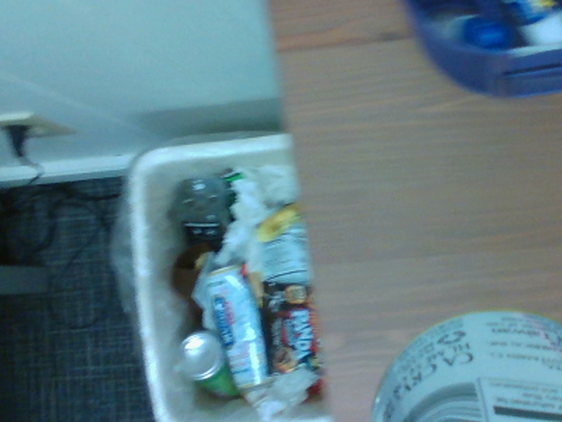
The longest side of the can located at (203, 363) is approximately 8.1 centimeters.
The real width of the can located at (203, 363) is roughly 5.2 centimeters.
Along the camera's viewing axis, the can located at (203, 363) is 107.0 centimeters out.
